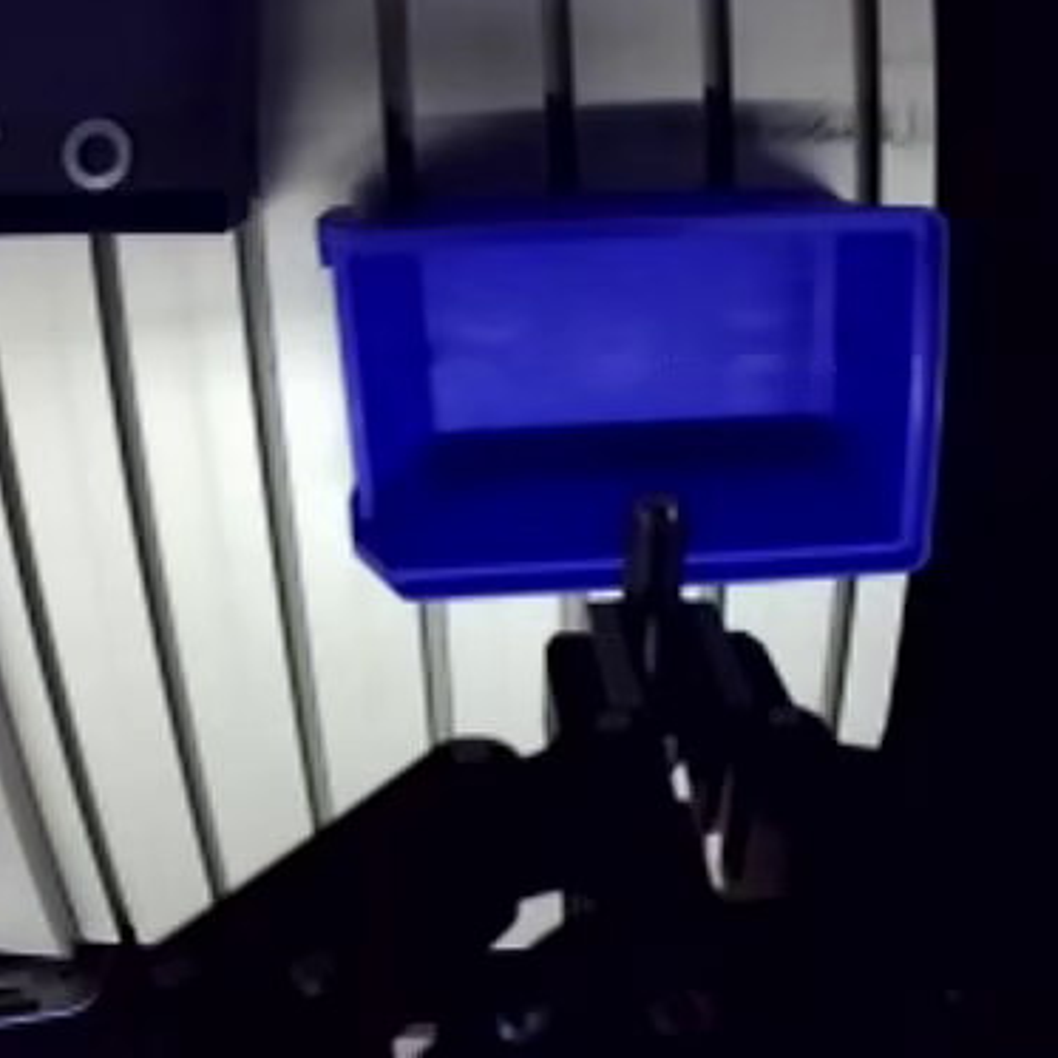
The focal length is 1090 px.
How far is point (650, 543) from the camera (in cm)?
17.0
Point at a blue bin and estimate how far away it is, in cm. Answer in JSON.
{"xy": [611, 355], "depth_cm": 34.6}
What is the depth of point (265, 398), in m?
0.36
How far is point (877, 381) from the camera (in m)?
0.31
